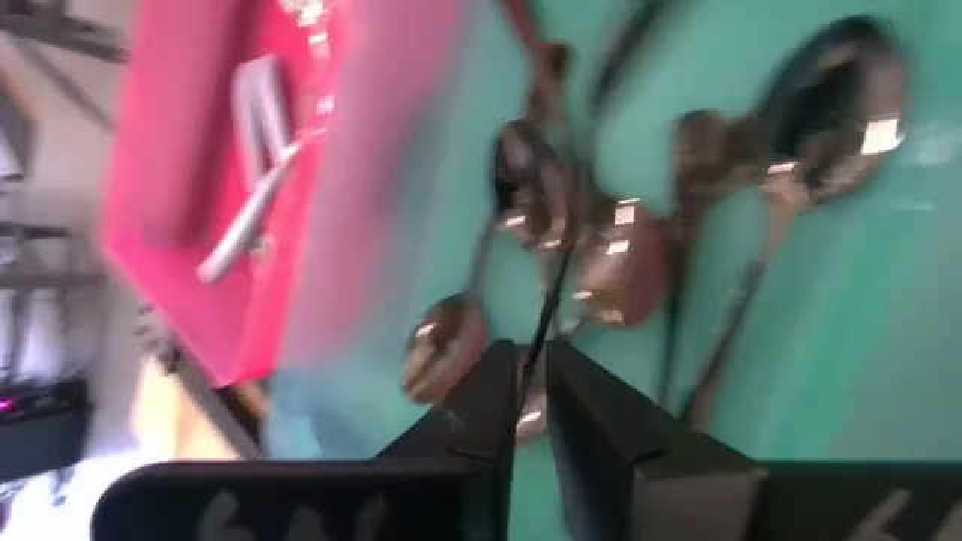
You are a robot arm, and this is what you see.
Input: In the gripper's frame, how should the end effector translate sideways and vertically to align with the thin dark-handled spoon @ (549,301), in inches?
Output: right: 0.7; down: 1.0
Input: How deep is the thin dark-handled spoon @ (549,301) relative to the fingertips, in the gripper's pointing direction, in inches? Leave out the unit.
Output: 3.8
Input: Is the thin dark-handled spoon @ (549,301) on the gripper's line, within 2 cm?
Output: no
